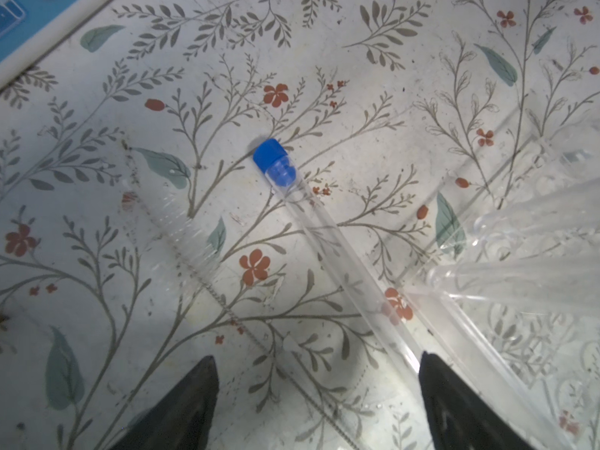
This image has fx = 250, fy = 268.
### Work out how far the point at [321, 29] is from the camera's viewpoint. Round it.
About 15 centimetres from the camera.

### Camera-to-point at [203, 132] range? Round it.
Approximately 14 centimetres.

### Kindly provide the distance between the point at [477, 159] and the point at [203, 132]. Round it.
Estimated: 16 centimetres.

### Distance, the point at [321, 29] to the point at [21, 114]? Round it.
Straight line: 16 centimetres.

